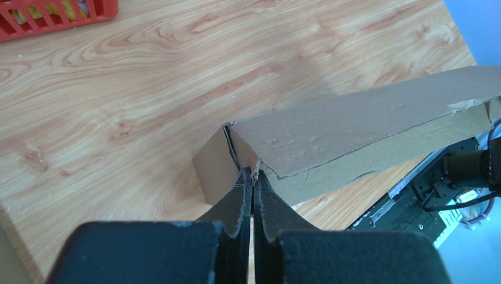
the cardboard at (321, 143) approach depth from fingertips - 0.8 inches
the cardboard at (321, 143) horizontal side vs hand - right
